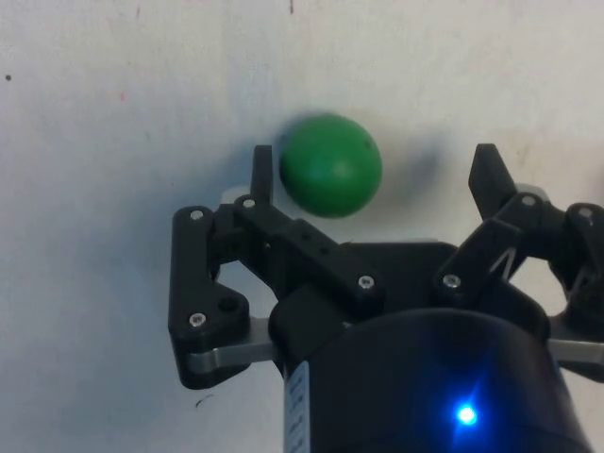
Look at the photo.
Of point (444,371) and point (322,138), point (444,371) is higher.
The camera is 23.0cm above the tabletop.
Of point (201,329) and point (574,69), point (201,329) is higher.
